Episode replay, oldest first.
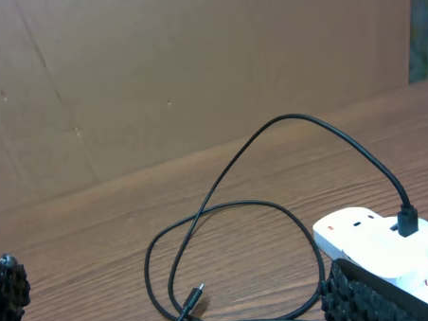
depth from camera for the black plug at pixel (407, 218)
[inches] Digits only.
9.9
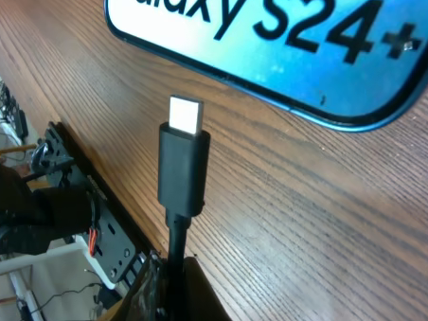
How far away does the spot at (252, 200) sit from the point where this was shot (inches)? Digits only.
11.4
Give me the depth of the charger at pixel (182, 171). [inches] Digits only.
3.2
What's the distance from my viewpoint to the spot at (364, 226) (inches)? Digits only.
9.6
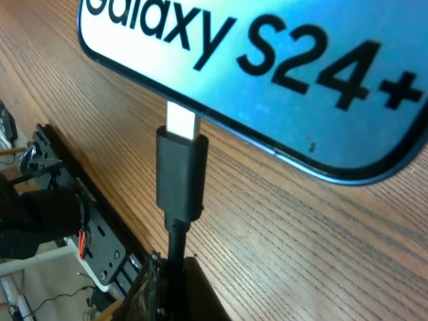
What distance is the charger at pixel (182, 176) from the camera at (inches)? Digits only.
3.2
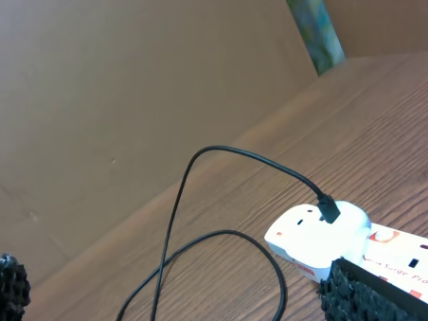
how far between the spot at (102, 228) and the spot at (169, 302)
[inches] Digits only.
12.2
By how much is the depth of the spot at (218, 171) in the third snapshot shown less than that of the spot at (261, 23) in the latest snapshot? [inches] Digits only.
13.9
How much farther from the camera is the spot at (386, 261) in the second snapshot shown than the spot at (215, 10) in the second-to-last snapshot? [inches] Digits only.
7.2
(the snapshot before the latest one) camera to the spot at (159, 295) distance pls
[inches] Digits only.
2.7
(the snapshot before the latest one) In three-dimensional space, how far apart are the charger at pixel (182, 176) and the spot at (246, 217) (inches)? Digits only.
8.5
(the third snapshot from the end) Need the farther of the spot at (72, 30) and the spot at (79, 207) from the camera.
spot at (72, 30)
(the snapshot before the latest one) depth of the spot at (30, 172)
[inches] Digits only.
16.0
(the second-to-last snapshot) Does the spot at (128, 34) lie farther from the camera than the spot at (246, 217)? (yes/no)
No
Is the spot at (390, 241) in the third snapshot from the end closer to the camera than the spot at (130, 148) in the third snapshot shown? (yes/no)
Yes
